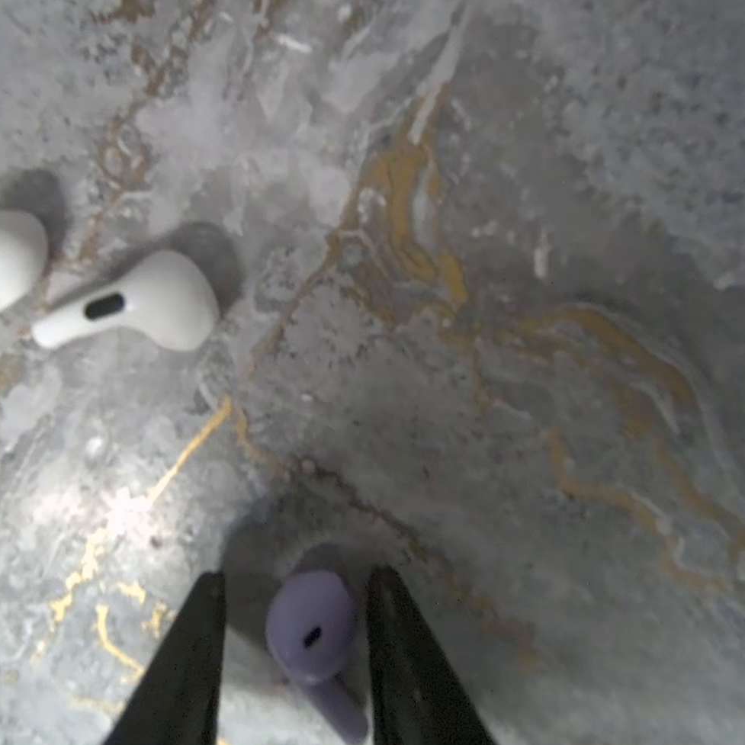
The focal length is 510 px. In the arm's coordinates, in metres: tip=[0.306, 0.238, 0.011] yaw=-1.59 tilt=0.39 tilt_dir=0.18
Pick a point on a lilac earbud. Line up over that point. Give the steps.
Lilac earbud: pixel (315, 610)
Spot straight below the gripper: (290, 601)
Error right in the picture ≈ 0.005 m
Error up in the picture ≈ 0.001 m
Picture right, in the arm's axes = (cos(yaw), sin(yaw)) = (cos(-1.59), sin(-1.59)) = (-0.019, -1.000)
Picture up, in the arm's axes = (-sin(yaw), cos(yaw)) = (1.000, -0.019)
Move = error right × picture right + error up × picture up = 0.005 × (-0.019, -1.000) + 0.001 × (1.000, -0.019) = (0.001, -0.005) m
New position = tip + move = (0.306, 0.238) + (0.001, -0.005) = (0.307, 0.233) m
Distance to move = √(0.001² + (-0.005)²) = 0.005 m
Lined up before moving (within 0.02 m)? 0.005 < 0.02, so yes
